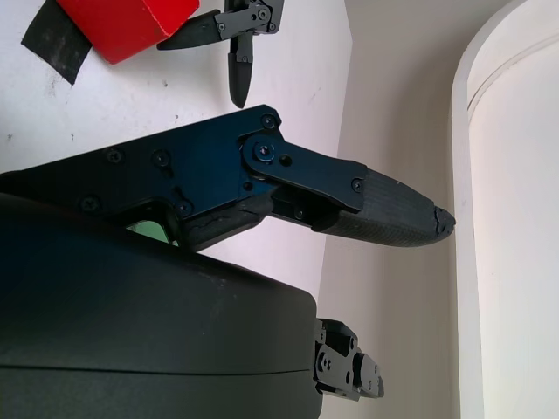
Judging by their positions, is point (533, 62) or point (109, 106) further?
point (533, 62)

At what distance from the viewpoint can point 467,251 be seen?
0.605 metres

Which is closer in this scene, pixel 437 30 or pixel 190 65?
pixel 190 65

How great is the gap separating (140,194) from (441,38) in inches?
41.81

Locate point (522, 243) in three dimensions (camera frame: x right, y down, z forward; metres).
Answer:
(0.453, 0.062, 0.654)

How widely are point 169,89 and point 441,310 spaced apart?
642 millimetres

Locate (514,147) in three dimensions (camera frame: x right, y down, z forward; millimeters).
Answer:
(491, -138, 736)

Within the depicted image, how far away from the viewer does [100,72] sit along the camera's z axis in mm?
206

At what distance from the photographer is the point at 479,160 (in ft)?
2.541

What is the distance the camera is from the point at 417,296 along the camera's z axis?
686mm

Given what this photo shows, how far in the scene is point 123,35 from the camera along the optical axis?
7.30 inches

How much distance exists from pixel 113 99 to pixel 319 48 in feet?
1.716

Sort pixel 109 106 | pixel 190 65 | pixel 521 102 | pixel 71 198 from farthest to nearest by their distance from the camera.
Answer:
pixel 521 102 → pixel 190 65 → pixel 109 106 → pixel 71 198

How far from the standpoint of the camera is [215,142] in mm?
87

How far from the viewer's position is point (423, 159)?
2.680 ft

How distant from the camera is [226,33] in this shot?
248 millimetres

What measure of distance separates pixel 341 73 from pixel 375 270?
0.482 m

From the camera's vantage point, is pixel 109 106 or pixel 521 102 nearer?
pixel 109 106

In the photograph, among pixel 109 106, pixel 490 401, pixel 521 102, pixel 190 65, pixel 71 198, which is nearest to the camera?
pixel 71 198

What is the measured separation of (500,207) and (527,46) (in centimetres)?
38.0

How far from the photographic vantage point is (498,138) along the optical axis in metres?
0.766

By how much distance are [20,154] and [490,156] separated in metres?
0.840

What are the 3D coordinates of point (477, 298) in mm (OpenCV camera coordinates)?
(313, 145, 560)
